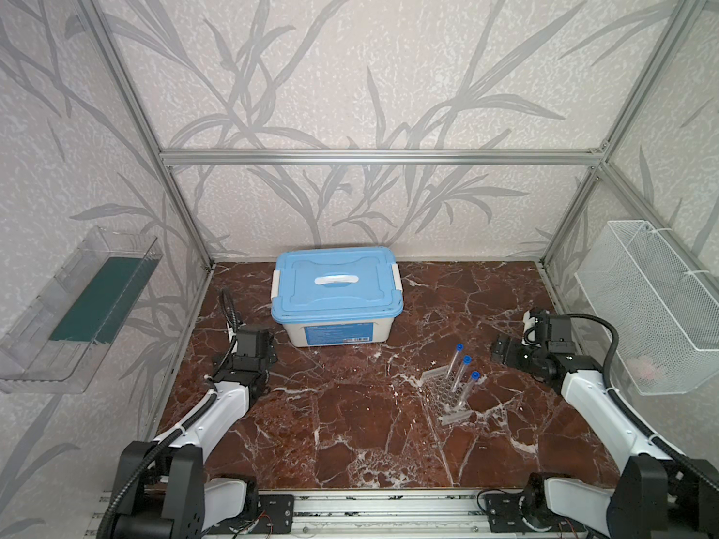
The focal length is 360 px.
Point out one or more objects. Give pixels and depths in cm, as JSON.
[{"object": "clear acrylic test tube rack", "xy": [452, 407], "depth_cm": 90.1}, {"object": "white wire mesh basket", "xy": [666, 317], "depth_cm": 64.7}, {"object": "pink item in basket", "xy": [643, 366], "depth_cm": 74.4}]
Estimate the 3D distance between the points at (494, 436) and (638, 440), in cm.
43.8
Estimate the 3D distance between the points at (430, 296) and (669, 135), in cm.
68.7
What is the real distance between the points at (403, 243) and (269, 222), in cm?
45.6
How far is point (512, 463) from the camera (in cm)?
82.4
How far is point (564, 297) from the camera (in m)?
1.199
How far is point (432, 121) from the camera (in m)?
0.920
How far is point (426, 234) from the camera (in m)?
1.212
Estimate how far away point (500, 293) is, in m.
1.156
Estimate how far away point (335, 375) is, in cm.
96.6
